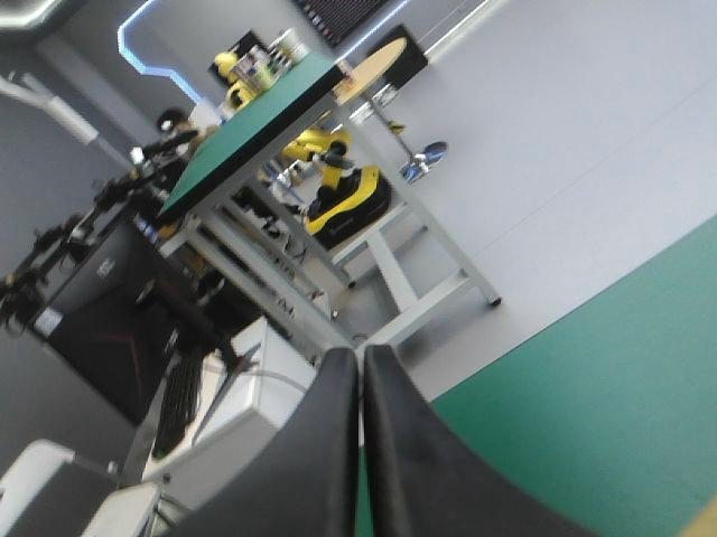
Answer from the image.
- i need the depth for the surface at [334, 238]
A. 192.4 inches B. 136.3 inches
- B. 136.3 inches
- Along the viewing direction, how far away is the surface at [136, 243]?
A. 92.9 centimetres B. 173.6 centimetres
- B. 173.6 centimetres
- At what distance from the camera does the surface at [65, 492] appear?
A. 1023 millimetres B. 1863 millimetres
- B. 1863 millimetres
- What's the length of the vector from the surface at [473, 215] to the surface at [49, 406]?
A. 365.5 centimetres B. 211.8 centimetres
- B. 211.8 centimetres
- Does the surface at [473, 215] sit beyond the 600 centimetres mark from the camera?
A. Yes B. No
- B. No
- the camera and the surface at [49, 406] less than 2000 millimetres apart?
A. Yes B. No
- B. No
